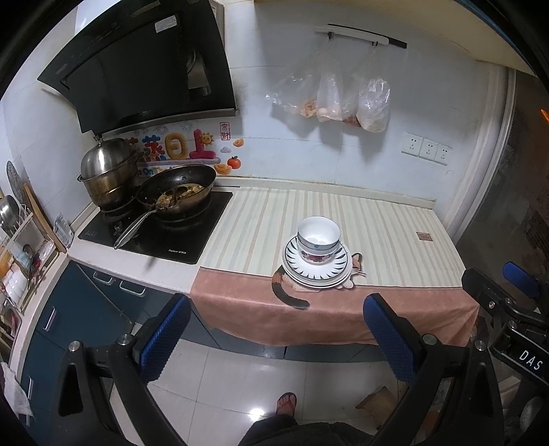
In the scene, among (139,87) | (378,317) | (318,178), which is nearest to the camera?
(378,317)

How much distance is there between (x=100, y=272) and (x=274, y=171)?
2.778ft

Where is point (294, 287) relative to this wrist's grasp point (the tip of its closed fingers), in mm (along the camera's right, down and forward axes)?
(50, 113, 423)

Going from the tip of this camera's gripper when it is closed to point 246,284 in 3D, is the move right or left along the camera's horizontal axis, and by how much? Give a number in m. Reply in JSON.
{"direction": "left", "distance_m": 0.080}

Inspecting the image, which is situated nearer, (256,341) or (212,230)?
(256,341)

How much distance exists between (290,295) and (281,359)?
730 mm

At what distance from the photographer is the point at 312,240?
58.5 cm

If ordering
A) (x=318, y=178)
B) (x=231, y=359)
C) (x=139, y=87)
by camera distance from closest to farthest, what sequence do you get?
(x=139, y=87) → (x=318, y=178) → (x=231, y=359)

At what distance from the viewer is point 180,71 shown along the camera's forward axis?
0.42 m

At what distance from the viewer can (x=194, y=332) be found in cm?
85.0

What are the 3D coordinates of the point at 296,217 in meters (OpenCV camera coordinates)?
(0.076, -0.055, 0.775)

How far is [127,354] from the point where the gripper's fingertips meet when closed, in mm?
95

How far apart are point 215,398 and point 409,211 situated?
54.37 inches

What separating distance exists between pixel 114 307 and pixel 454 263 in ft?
5.66

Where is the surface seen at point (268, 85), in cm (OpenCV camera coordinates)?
(-2.8, -53.0, 63.0)

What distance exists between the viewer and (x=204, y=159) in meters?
0.87

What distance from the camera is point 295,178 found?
2.921ft

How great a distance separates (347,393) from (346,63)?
1.52m

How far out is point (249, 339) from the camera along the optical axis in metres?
0.63

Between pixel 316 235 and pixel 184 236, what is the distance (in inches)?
17.45

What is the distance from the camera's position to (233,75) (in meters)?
0.61

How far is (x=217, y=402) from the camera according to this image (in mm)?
840

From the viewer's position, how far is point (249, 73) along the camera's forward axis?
59.9 cm

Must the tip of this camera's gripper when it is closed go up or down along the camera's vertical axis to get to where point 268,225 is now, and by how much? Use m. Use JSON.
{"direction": "up", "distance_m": 0.059}

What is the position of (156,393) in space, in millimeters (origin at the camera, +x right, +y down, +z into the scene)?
(-699, 937, 812)

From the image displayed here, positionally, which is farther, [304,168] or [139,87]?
[304,168]
